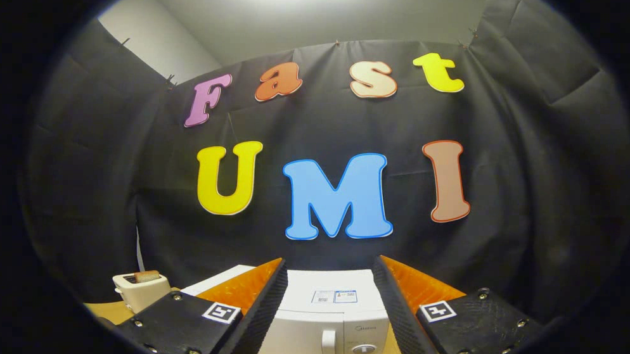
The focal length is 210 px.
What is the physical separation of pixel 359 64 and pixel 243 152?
622 mm

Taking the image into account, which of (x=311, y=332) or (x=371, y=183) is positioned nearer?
(x=311, y=332)

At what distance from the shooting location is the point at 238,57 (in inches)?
75.58

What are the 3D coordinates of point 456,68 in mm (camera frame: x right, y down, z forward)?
(602, -550, 623)

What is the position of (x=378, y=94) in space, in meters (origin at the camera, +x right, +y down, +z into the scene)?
(0.225, -0.347, 0.671)

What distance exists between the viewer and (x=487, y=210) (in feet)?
1.590

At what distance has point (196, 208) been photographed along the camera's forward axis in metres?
0.718

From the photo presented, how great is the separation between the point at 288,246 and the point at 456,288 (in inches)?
23.45

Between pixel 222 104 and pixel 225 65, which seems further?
pixel 225 65

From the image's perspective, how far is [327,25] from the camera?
59.17 inches

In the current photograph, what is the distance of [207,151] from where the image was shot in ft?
2.535

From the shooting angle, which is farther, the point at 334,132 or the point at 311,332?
the point at 334,132

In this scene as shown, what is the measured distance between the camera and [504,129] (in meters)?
0.513

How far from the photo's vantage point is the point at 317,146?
0.674 m

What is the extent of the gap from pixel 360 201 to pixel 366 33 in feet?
6.604

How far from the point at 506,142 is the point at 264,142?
90.5cm

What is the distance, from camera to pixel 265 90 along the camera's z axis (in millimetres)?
798
